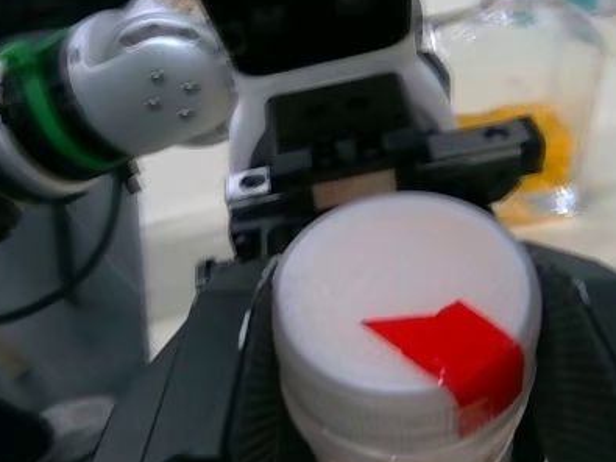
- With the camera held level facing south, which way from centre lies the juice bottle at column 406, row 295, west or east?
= west
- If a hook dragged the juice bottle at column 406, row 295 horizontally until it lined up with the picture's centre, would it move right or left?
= left
